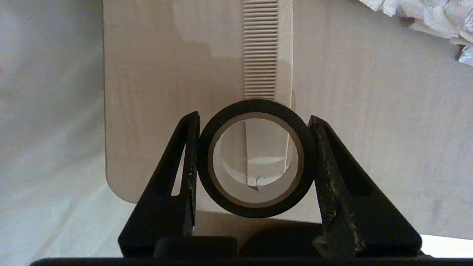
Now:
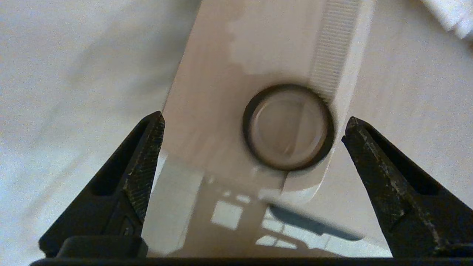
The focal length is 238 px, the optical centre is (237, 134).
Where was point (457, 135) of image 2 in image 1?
[402, 114]
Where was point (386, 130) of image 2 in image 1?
[333, 123]
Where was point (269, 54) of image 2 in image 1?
[196, 72]
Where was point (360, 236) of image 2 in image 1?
hidden
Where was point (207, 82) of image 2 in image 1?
[140, 114]
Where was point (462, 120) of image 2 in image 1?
[404, 98]
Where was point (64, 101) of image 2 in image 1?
out of view
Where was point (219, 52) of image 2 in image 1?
[143, 80]
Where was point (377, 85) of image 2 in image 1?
[316, 80]
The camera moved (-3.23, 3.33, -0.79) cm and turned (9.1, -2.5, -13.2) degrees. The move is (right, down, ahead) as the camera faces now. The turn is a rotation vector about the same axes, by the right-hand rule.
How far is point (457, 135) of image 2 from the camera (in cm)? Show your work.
Same point in image 1: (402, 114)
Lens distortion: small
With the camera's turn undone = (402, 114) rotated by (-9.1, 2.5, 13.2) degrees = (416, 193)
Disparity in y = 193 - 135 = 58 px
Pixels from centre = 193 - 134 = 59 px
Depth = (focal length * move down - pixels from centre * move ahead) / disparity = (238 * 3.33 - 59 * (-0.79)) / 58 = (792.54 - (-46.61)) / 58 = 839.15 / 58 = 14.5 cm
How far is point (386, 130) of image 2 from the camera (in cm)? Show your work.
Same point in image 1: (333, 123)
Lens distortion: small
With the camera's turn undone = (333, 123) rotated by (-9.1, 2.5, 13.2) degrees = (342, 185)
Disparity in y = 185 - 130 = 55 px
Pixels from centre = 185 - 134 = 51 px
Depth = (focal length * move down - pixels from centre * move ahead) / disparity = (238 * 3.33 - 51 * (-0.79)) / 55 = (792.54 - (-40.29)) / 55 = 832.83 / 55 = 15.1 cm
